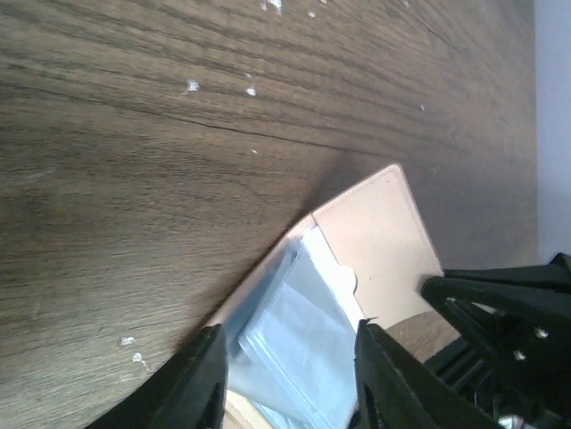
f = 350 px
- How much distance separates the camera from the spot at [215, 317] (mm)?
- It's 162 millimeters away.
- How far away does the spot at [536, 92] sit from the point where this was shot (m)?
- Its depth is about 0.650 meters.
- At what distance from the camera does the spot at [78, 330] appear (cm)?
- The camera is 12.3 centimeters from the spot at [78, 330].
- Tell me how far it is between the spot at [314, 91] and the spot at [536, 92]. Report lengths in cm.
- Around 64.9 centimeters.
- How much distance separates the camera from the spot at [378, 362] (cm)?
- Around 7.7 centimeters.
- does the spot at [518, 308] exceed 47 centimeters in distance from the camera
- no
